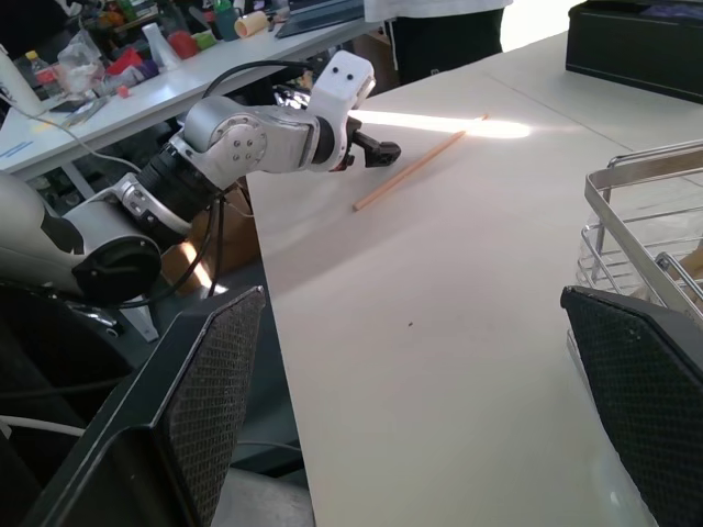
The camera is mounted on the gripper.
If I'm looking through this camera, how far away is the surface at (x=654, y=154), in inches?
around 7.9 inches
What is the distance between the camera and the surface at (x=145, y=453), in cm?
around 5.8 centimeters
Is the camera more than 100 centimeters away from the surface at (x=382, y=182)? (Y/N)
N
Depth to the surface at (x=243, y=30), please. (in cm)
around 137.4 centimeters
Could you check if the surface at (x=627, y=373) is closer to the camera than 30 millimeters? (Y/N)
N
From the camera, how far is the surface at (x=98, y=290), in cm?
around 33.7 centimeters
